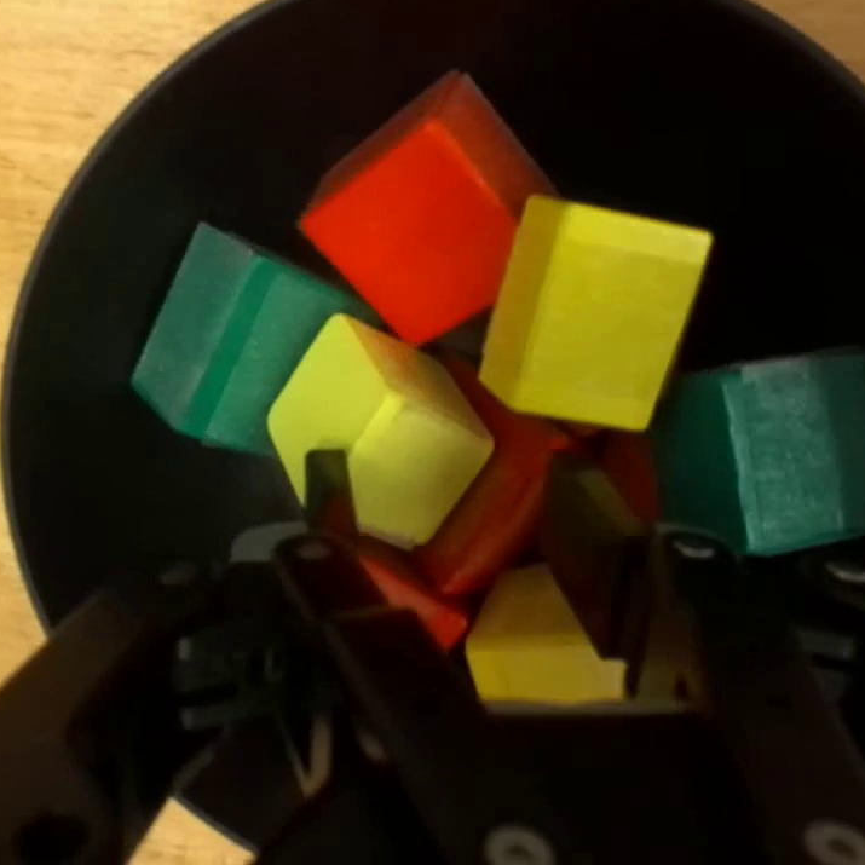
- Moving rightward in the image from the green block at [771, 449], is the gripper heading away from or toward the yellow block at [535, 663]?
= away from
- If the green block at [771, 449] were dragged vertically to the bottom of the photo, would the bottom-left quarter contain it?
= no
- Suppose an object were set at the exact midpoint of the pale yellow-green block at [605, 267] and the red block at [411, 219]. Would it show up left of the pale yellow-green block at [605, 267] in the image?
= yes
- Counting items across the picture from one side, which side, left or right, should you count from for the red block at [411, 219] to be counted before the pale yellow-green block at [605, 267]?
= left
